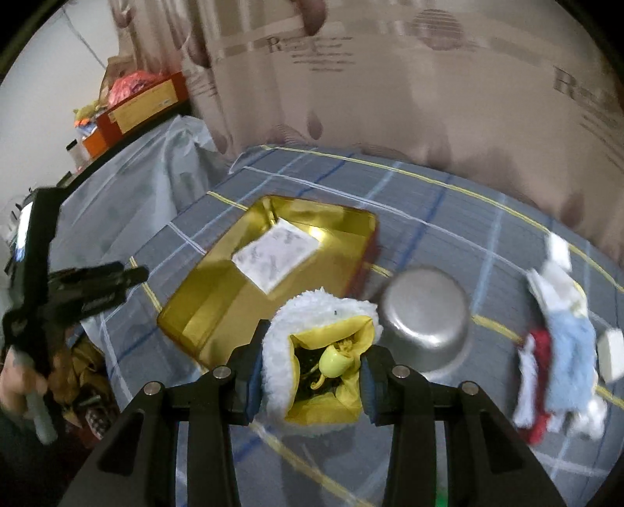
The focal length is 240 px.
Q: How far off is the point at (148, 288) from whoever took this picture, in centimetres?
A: 32.2 centimetres
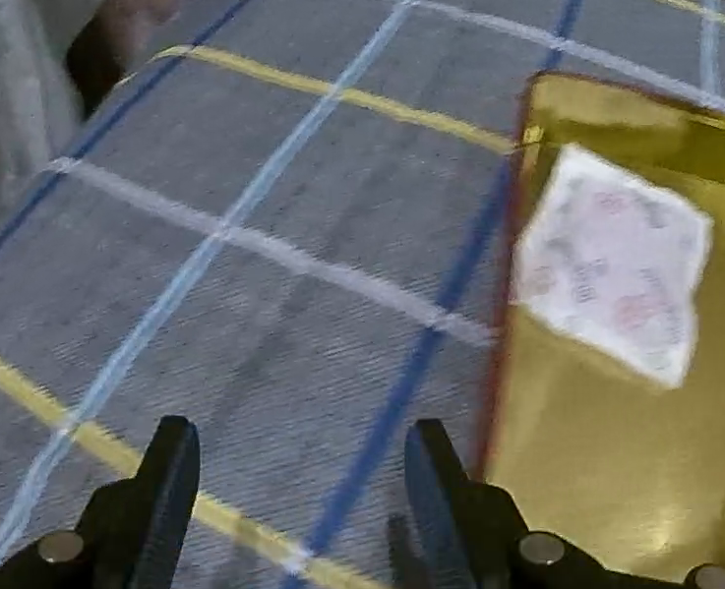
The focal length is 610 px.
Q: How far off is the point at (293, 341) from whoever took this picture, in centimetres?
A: 23.7 centimetres
